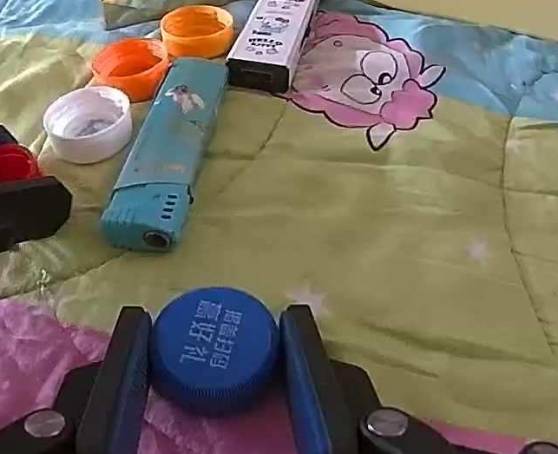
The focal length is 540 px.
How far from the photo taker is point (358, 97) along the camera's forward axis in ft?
0.64

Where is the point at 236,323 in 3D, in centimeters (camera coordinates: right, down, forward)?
(-0.9, 2.1, 11.4)

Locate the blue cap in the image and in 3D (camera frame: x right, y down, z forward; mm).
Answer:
[216,351], at (-13, 26, 110)

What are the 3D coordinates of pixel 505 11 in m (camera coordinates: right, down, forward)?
(0.112, -0.100, 0.226)

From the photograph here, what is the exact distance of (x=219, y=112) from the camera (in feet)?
0.61

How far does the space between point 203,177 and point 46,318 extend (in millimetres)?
65

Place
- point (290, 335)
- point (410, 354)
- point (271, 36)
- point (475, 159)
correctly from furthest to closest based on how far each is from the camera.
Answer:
1. point (271, 36)
2. point (475, 159)
3. point (410, 354)
4. point (290, 335)

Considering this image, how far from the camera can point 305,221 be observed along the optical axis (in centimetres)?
15.6

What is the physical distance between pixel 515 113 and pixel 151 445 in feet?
0.56

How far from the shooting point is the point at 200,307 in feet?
0.38

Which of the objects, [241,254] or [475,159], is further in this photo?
[475,159]

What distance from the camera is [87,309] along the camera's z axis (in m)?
0.14

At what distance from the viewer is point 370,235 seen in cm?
15.2

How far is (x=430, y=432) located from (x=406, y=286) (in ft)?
0.22

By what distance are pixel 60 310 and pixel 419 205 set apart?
0.358ft

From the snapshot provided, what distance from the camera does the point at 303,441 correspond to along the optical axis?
0.293 ft

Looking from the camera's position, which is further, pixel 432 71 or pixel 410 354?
pixel 432 71

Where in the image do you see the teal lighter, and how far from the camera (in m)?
[164,155], 0.159 m

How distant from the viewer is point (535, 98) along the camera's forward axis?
0.650 ft
